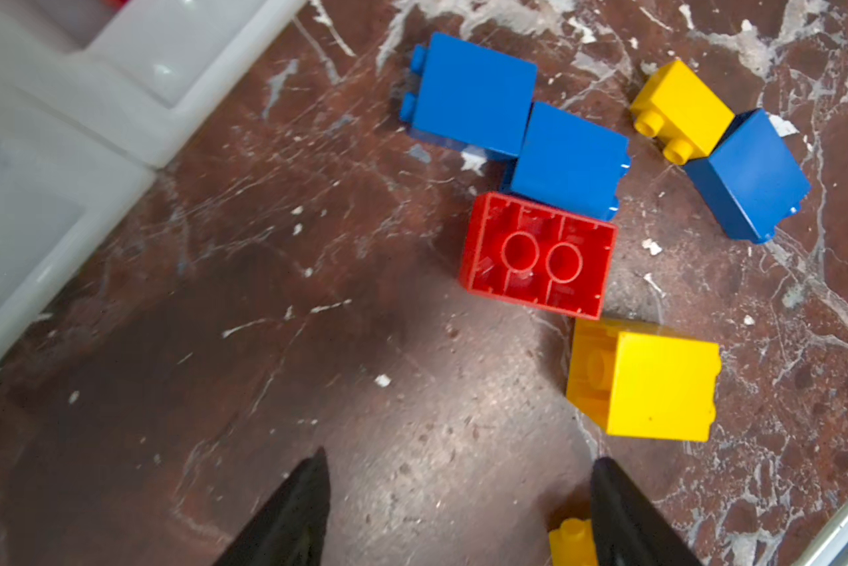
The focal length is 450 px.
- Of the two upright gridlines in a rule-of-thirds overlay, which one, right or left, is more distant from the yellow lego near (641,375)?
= left
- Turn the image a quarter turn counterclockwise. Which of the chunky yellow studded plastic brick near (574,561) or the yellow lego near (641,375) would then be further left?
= the yellow lego
